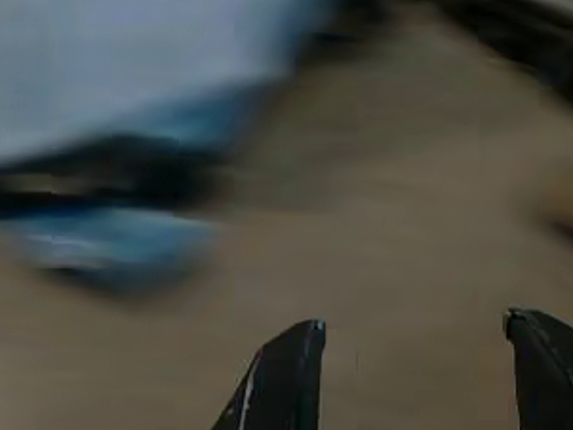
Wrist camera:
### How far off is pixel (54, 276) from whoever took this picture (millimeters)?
The camera is 251 mm from pixel (54, 276).

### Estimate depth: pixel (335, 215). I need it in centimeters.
Estimated at 27 cm.

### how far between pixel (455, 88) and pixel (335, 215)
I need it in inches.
They're about 4 in apart.

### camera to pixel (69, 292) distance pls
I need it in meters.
The depth is 0.24 m.

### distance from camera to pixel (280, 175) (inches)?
11 in.

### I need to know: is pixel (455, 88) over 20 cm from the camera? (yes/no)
Yes

